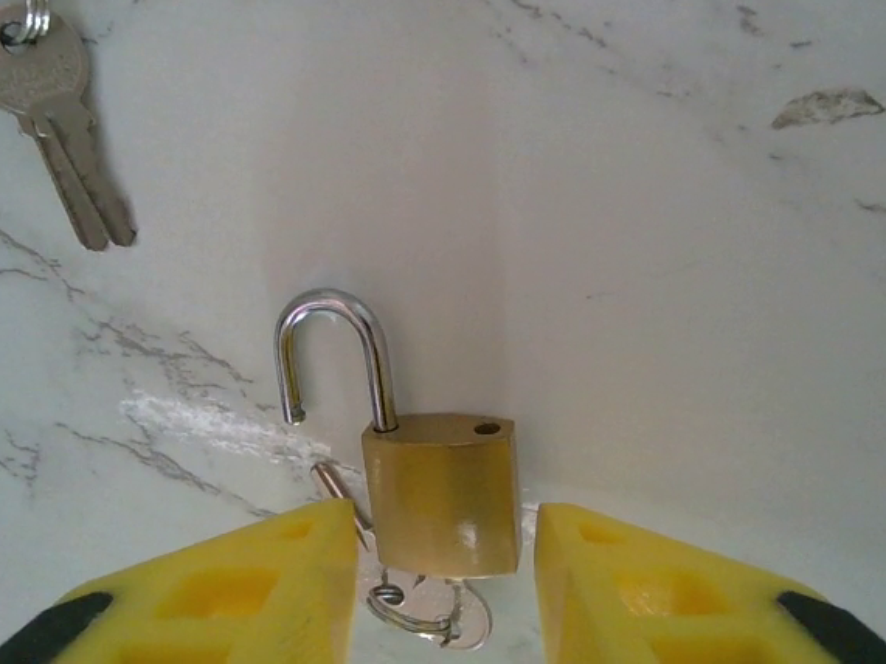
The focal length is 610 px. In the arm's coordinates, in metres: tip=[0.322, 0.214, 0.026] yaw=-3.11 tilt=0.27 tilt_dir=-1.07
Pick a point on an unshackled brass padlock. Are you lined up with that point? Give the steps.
Unshackled brass padlock: pixel (441, 486)
Spot straight below the gripper: (448, 520)
Offset right in the image ≈ -0.001 m
Offset up in the image ≈ 0.006 m
Image right, in the arm's axes = (cos(yaw), sin(yaw)) = (cos(-3.11), sin(-3.11)) = (-1.000, -0.032)
Image up, in the arm's axes = (-sin(yaw), cos(yaw)) = (0.032, -1.000)
Move = offset right × image right + offset up × image up = -0.001 × (-1.000, -0.032) + 0.006 × (0.032, -1.000) = (0.001, -0.006) m
Target = tip + move = (0.322, 0.214) + (0.001, -0.006) = (0.323, 0.208) m
Length of the move = √(0.001² + (-0.006)²) = 0.006 m
Lined up (within 0.02 m)? 0.006 < 0.02, so yes
